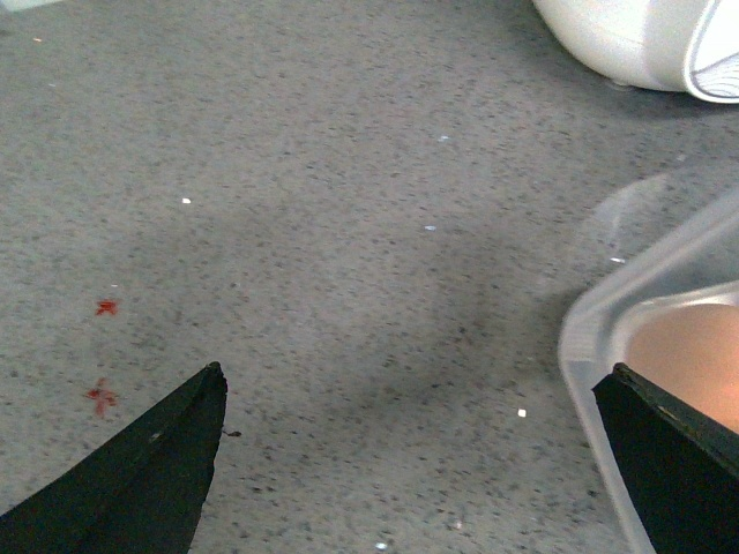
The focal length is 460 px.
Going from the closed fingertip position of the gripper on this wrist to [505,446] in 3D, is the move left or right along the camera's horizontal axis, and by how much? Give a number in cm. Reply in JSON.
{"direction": "right", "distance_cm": 4.6}

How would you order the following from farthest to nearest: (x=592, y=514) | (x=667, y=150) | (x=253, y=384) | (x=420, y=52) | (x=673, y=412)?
(x=420, y=52) → (x=667, y=150) → (x=253, y=384) → (x=592, y=514) → (x=673, y=412)

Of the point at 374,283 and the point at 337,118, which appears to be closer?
the point at 374,283

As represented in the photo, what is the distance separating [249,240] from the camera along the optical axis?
0.243 metres

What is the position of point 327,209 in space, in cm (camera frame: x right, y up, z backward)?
(-2.2, 4.0, -24.7)

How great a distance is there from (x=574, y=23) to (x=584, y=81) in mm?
44

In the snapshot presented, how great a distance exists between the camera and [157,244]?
24.9cm

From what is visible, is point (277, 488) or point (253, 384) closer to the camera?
point (277, 488)

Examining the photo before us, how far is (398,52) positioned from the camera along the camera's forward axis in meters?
0.300

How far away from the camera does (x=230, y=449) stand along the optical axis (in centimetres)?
19.5

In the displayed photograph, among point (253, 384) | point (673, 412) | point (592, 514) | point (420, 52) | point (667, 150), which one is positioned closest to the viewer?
point (673, 412)

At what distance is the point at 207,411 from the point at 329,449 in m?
0.112

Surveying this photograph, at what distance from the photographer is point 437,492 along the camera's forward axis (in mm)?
180

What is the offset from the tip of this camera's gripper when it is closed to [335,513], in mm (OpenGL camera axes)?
(-22, -68, -78)

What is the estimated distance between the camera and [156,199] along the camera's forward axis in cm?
26.4

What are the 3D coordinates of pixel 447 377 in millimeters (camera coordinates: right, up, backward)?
(34, -40, -199)

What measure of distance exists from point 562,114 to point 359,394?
0.634 ft

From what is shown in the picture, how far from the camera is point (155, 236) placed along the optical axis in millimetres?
251

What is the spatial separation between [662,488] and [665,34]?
202mm

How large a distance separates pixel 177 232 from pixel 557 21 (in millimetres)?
236

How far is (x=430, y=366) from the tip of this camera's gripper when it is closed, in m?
0.103

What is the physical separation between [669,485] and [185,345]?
0.648ft

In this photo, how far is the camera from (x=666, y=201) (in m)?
0.228

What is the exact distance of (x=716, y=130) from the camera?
0.804 ft

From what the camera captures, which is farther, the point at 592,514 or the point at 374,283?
the point at 374,283

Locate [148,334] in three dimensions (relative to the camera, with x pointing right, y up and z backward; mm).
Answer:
(-107, -24, -224)

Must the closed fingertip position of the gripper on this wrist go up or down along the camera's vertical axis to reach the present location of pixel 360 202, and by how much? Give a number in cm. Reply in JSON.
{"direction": "up", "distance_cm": 6.5}
